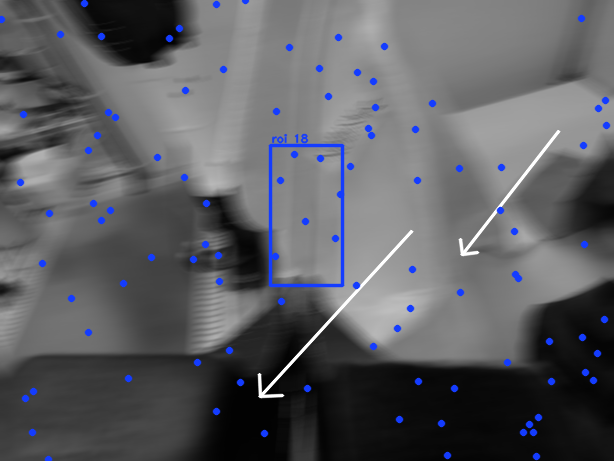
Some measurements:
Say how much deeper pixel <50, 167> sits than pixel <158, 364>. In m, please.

0.829

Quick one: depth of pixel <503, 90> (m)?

0.869

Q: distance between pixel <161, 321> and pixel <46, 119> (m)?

0.992

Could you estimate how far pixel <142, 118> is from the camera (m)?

0.788

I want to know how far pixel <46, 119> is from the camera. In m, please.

1.193

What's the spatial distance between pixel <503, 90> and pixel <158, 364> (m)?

1.019

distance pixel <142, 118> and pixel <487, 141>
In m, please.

0.703

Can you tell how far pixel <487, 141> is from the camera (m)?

0.723

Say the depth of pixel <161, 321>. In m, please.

0.591

